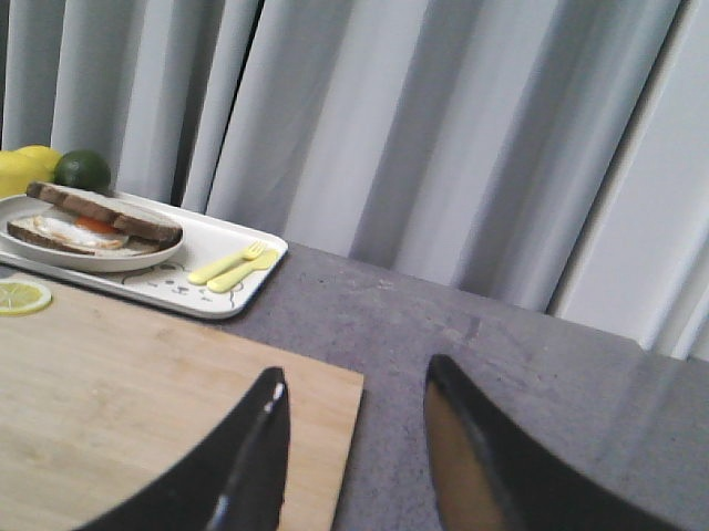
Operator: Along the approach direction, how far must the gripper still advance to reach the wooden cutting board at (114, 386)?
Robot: 0.227 meters
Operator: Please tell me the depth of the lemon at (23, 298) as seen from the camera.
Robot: 0.450 meters
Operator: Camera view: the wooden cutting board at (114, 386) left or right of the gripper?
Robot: Left
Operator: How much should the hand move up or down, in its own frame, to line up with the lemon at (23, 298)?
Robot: Down: 0.122 meters
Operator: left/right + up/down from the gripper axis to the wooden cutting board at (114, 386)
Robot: Left: 0.170 meters, down: 0.151 meters
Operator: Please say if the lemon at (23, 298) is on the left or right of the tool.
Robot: Left
